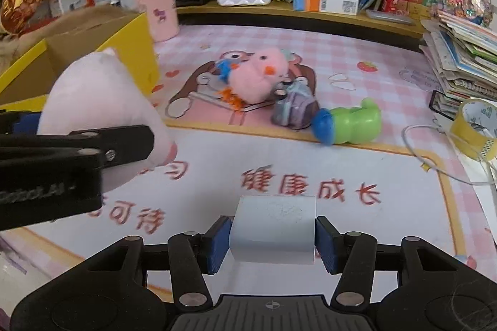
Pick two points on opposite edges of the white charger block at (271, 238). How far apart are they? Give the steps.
Physical span ≈ 3.6 cm
Opposite edges: (271, 263), (273, 195)
Span in pixels = √((273 − 271)² + (263 − 195)²) = 68 px
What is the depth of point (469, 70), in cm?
31.4
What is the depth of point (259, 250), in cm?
12.6
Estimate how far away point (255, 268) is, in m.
0.20
